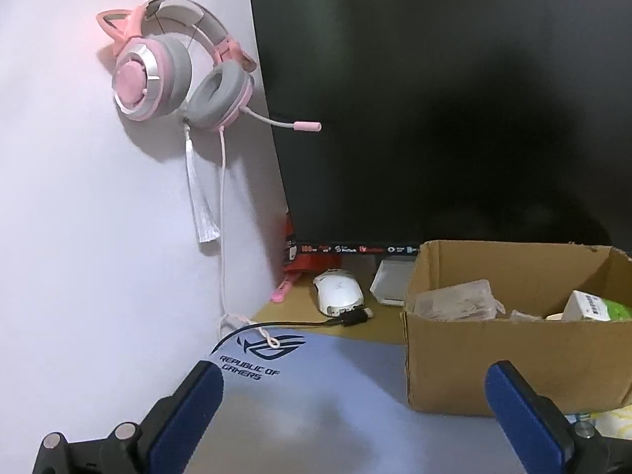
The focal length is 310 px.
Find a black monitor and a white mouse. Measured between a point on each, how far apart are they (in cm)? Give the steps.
Black monitor: at (511, 91), depth ≈ 23.4 cm
White mouse: at (337, 289), depth ≈ 43.4 cm
Difference across the image ≈ 26.3 cm
Depth difference = 43.4 - 23.4 = 20.0 cm
Total distance = sqrt(difference across the image^2 + depth difference^2) = sqrt(26.3^2 + 20.0^2) = 33.0 cm
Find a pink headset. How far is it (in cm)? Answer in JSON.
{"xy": [152, 68], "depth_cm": 20.0}
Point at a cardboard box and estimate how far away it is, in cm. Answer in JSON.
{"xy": [584, 364], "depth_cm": 18.0}
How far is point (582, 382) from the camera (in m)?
0.188
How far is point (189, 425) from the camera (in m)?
0.074
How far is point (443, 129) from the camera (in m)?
0.277
